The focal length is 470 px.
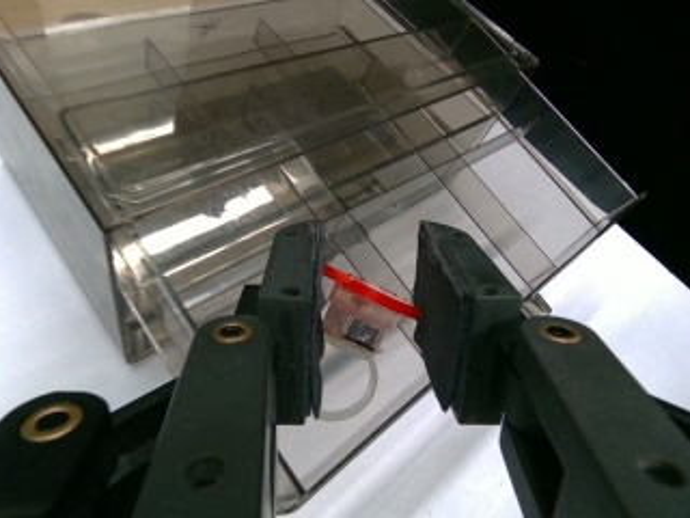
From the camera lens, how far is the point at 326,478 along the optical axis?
11.5cm

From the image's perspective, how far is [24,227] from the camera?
22.1 cm

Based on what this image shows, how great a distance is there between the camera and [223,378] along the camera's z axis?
6.4cm

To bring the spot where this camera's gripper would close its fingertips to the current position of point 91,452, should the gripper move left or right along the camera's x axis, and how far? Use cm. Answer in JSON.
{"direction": "left", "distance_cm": 3.9}

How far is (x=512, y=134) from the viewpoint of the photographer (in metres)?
0.26

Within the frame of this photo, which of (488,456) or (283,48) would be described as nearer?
(488,456)

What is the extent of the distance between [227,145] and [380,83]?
85 millimetres

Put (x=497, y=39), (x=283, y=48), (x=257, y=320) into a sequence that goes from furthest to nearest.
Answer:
1. (x=283, y=48)
2. (x=497, y=39)
3. (x=257, y=320)

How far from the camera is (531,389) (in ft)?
0.23

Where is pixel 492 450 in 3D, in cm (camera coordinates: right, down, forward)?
(7.5, 9.7, 23.7)

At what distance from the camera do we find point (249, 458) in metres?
0.05

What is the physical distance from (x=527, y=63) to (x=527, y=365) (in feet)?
0.73

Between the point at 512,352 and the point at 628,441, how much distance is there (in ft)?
0.09

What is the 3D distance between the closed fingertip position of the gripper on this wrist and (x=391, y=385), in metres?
0.14

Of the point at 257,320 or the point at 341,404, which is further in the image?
the point at 341,404

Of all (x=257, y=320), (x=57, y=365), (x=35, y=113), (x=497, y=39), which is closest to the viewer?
(x=257, y=320)

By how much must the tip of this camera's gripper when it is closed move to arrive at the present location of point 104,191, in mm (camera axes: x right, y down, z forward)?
(-74, -21, 15)

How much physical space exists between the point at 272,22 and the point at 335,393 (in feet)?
0.71

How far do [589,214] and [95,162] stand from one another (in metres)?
0.23

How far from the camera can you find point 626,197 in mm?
236

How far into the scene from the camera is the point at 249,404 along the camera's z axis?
0.196 ft

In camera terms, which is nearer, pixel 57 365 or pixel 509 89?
pixel 57 365

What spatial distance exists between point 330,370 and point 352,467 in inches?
1.80

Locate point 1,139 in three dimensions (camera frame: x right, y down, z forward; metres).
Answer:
(-0.154, -0.054, 0.205)

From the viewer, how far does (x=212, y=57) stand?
0.864ft

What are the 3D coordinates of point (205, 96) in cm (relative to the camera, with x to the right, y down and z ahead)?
(-5.0, -5.9, 16.8)

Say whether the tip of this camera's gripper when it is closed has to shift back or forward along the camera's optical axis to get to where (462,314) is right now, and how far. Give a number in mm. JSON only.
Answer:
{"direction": "back", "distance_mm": 30}
